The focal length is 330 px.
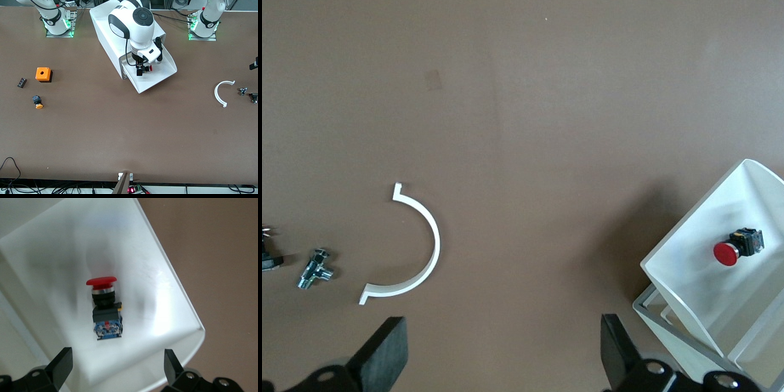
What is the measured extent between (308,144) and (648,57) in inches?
23.28

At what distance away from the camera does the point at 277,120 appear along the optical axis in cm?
45.9

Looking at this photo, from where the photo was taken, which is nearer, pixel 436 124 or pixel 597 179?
pixel 436 124

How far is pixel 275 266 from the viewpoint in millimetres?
466

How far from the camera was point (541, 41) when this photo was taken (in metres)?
0.550

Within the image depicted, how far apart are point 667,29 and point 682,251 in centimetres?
41.8

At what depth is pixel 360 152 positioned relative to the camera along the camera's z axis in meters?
0.494

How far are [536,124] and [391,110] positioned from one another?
233 millimetres

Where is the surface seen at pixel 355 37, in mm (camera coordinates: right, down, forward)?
(-240, -227, 473)

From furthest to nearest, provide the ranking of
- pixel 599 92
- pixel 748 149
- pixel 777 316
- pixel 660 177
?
pixel 748 149, pixel 660 177, pixel 599 92, pixel 777 316

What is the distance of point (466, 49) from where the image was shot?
1.700ft

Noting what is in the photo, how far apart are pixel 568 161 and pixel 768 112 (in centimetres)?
49.2

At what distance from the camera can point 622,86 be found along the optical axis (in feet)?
1.986

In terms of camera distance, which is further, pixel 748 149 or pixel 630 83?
pixel 748 149

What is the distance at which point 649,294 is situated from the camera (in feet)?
2.182

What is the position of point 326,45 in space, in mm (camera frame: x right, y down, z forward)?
(-277, -212, 464)

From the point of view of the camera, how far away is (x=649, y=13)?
1.973ft

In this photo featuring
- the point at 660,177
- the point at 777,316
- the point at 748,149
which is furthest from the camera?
the point at 748,149

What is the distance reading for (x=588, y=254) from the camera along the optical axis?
0.630 metres

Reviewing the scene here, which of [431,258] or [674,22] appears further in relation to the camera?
[674,22]

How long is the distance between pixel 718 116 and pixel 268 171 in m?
0.805

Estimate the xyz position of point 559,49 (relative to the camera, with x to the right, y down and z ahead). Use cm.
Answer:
(6.3, -25.0, 56.1)

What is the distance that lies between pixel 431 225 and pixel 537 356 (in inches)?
13.02
